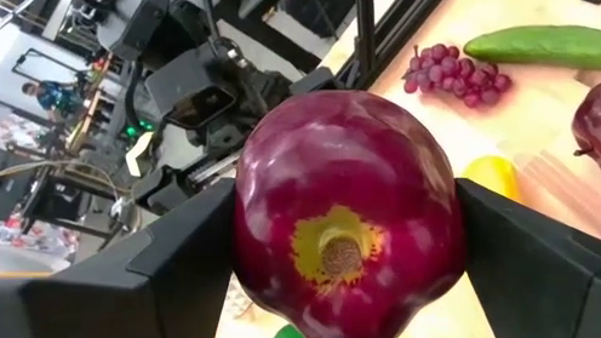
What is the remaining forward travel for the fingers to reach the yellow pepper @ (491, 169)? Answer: 216 mm
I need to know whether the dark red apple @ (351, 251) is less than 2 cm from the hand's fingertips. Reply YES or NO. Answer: NO
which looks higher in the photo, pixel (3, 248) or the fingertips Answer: the fingertips
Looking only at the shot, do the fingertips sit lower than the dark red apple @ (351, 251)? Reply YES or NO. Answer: NO
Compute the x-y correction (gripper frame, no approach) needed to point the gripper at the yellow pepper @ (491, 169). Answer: right 144 mm; down 95 mm
